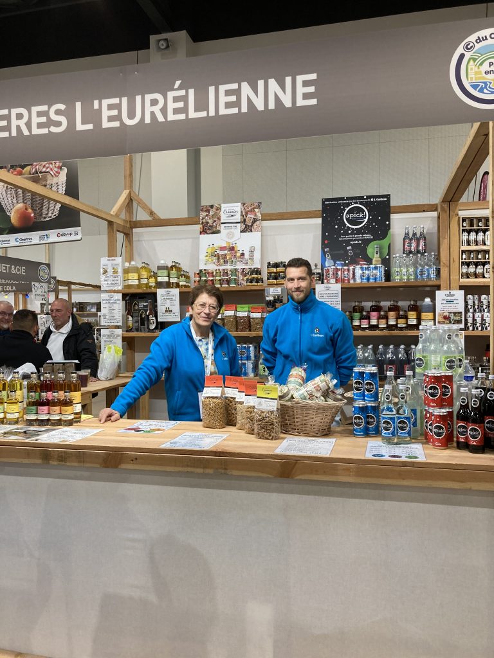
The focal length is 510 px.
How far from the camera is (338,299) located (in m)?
4.61

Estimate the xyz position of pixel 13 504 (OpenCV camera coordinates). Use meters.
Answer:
(-0.98, 0.74, 2.14)

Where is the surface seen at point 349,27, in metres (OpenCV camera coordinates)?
(1.18, -3.47, 5.86)

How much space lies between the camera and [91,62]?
678cm

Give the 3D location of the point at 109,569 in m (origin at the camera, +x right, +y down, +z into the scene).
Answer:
(-0.55, 0.96, 2.04)

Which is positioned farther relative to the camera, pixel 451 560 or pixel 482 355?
pixel 482 355

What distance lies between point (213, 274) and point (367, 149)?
12.5 ft

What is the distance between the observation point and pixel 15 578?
2.14m

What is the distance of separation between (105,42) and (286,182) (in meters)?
3.10

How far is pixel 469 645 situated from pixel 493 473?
609 mm

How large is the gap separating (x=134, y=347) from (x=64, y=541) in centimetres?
352

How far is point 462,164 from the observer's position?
3.44 metres

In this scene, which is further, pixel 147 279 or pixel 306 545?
pixel 147 279

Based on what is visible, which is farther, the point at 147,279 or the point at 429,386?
the point at 147,279

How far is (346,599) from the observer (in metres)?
1.81

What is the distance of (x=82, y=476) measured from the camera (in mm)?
2074

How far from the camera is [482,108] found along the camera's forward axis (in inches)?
64.2

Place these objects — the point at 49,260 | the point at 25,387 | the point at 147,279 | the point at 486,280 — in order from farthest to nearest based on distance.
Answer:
1. the point at 49,260
2. the point at 147,279
3. the point at 486,280
4. the point at 25,387

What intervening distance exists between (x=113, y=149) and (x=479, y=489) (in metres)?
1.76

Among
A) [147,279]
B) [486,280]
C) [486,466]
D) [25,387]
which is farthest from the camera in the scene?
[147,279]

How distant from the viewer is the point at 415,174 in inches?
286

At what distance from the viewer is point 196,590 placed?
194cm

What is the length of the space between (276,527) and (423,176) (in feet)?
21.5
